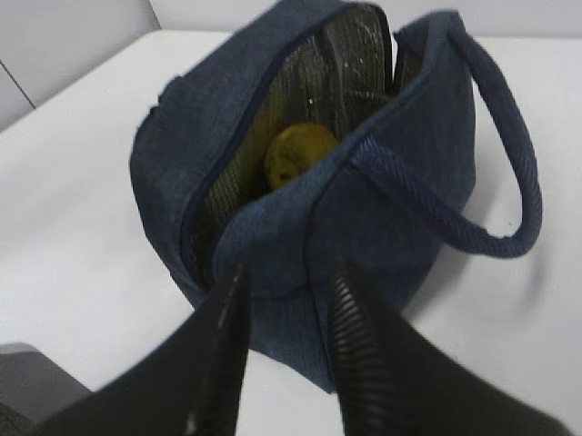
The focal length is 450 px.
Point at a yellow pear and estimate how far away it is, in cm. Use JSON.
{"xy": [299, 152], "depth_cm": 33.6}
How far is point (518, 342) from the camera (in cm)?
29.4
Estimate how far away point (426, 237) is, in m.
0.261
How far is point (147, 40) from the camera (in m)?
0.930
